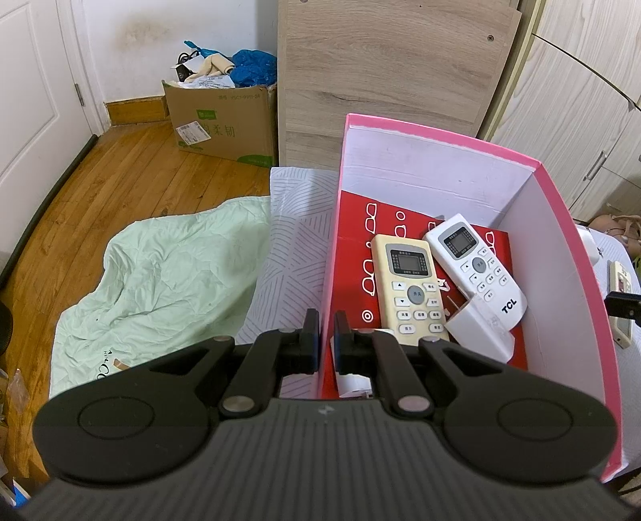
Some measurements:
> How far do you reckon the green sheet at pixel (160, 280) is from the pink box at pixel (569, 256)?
Somewhere around 695 millimeters.
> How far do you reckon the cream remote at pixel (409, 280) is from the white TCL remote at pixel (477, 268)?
Somewhere around 76 millimeters.
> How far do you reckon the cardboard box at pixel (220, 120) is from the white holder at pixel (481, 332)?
Somewhere around 780 millimeters.
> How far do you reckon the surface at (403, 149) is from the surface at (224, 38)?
Somewhere around 847 millimeters.
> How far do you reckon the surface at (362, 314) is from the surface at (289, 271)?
Somewhere around 82 millimeters.
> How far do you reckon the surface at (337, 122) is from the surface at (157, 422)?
Somewhere around 645 millimeters.
